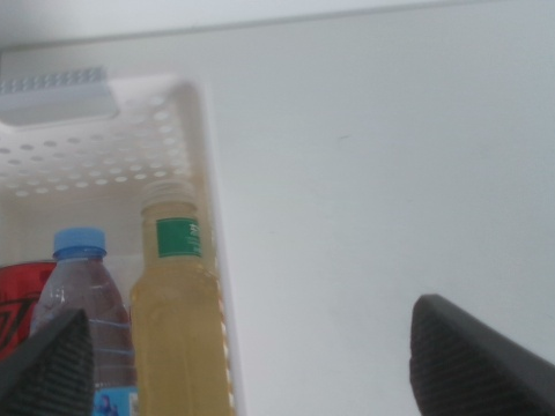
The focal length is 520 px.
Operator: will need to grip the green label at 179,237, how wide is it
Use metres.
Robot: Just about 0.027 m.
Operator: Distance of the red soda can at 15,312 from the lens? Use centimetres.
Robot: Around 33.9 cm.
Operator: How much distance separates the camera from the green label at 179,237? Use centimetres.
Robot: Its depth is about 34.2 cm.
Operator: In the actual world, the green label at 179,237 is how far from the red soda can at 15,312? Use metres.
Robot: It comes to 0.116 m.
